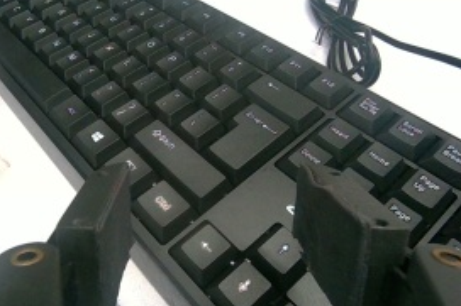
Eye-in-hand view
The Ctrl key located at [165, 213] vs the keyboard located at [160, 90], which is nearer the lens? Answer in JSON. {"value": "Ctrl key"}
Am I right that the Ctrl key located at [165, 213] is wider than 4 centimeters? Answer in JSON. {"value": false}
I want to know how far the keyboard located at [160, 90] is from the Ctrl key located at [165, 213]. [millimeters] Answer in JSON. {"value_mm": 69}
